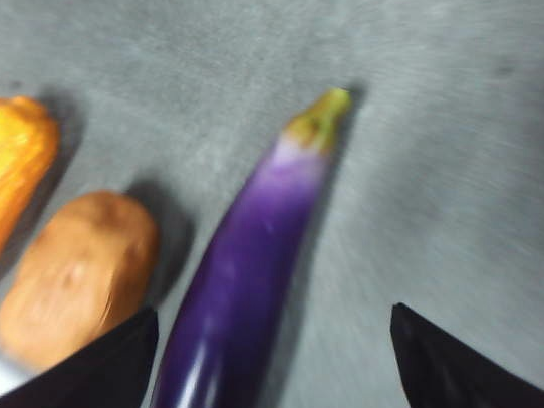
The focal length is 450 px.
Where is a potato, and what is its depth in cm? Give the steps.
Location: (74, 274)
Edges: (17, 362), (141, 204)
Size in pixels = √((141 − 17)² + (362 − 204)²) = 201 px
Real size ≈ 9.5 cm
Depth = focal length × real size ÷ size in pixels = 450 × 9.5 ÷ 201 = 21.3 cm
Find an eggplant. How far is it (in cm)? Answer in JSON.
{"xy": [236, 293], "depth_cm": 19.6}
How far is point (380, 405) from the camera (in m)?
0.22
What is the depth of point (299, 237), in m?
0.22
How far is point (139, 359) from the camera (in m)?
0.11
